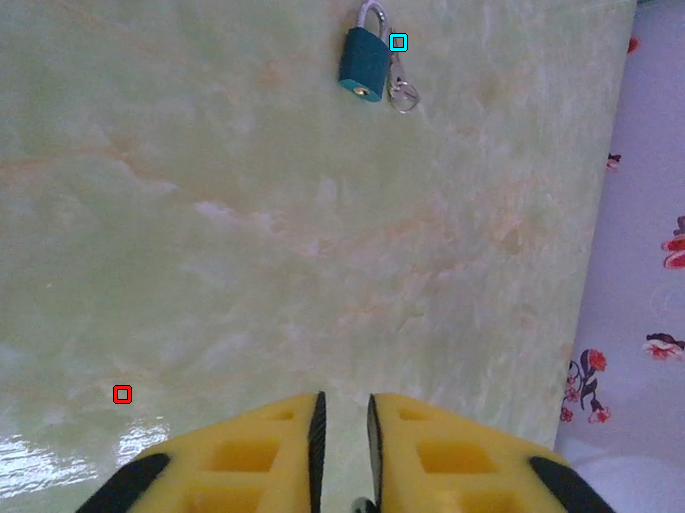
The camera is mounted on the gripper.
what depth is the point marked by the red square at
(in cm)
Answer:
14.0 cm
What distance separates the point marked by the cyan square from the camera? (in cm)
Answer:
21.8 cm
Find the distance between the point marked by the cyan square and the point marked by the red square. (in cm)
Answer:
20.5 cm
